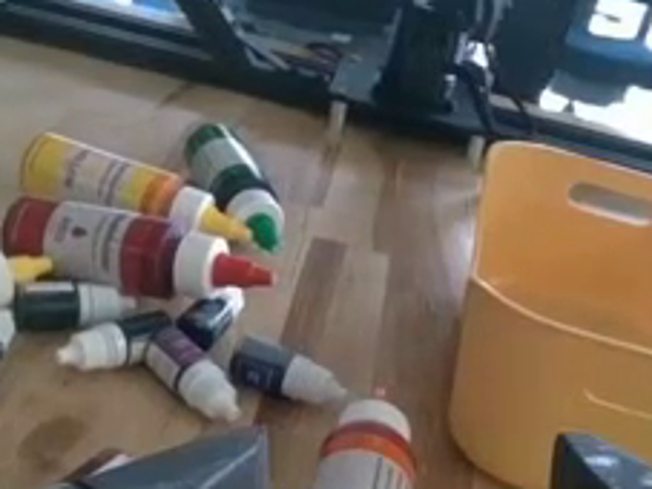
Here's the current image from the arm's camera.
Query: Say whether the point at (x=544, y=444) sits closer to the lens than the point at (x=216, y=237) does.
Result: yes
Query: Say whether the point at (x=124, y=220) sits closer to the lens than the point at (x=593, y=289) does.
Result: yes
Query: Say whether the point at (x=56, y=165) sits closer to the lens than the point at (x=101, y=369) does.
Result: no
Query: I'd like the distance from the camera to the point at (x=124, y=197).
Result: 42.6 cm
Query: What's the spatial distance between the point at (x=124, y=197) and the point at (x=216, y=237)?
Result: 5.7 cm
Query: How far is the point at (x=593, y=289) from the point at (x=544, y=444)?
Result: 18.6 cm
